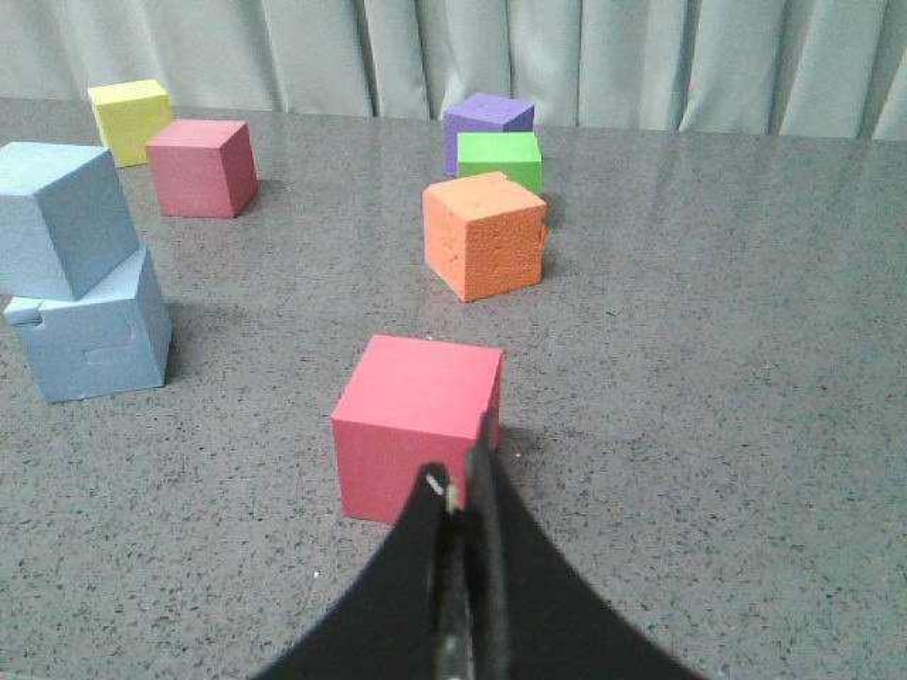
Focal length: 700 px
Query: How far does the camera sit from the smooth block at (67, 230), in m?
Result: 0.347 m.
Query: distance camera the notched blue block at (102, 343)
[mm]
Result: 371 mm.
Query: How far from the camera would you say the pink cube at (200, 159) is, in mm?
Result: 543 mm.
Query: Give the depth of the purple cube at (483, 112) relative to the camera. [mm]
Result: 604 mm.
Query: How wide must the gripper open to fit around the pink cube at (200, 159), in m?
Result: 0.081 m.
